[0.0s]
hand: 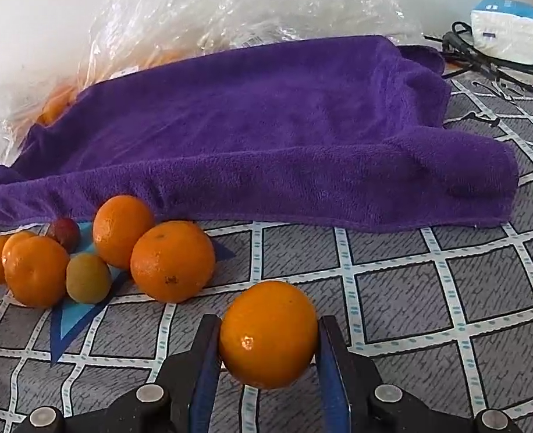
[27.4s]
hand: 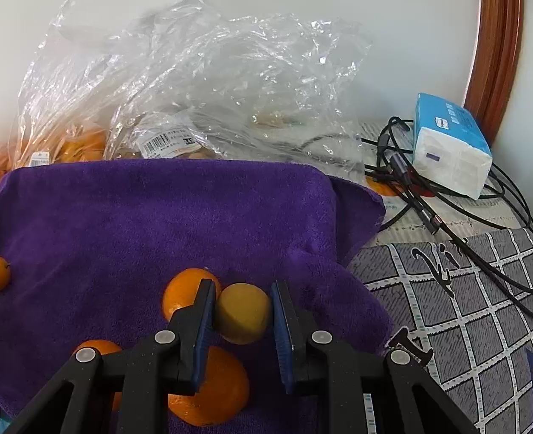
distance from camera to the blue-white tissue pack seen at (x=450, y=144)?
About 0.203 m from the camera.
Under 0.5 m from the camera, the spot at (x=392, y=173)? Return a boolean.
true
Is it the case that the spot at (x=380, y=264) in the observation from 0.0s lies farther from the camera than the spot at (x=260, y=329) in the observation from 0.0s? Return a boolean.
true
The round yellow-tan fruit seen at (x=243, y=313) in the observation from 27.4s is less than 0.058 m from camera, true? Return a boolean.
false
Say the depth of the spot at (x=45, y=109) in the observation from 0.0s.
The spot at (x=45, y=109) in the observation from 0.0s sits about 0.413 m away.
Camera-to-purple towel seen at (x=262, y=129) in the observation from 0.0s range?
The purple towel seen at (x=262, y=129) in the observation from 0.0s sits about 0.263 m away.
